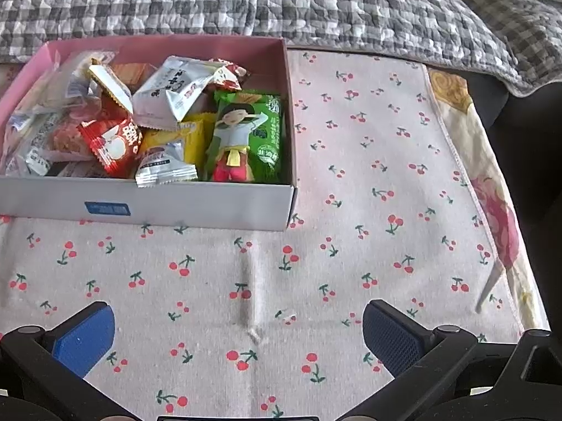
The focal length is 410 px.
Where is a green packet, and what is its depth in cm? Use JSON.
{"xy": [246, 142], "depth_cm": 27.1}
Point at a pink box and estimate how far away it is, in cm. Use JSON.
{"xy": [200, 204], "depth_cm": 26.5}
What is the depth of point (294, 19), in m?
0.40
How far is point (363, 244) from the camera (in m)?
0.28
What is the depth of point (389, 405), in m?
0.06
